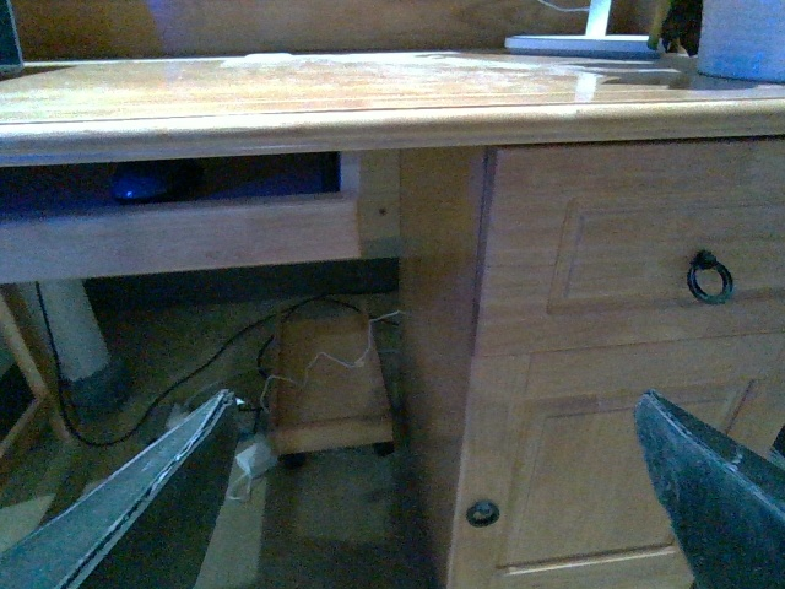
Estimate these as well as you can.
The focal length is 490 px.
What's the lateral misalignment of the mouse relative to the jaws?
left by 6.9in
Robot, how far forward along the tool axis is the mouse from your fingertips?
10.4in
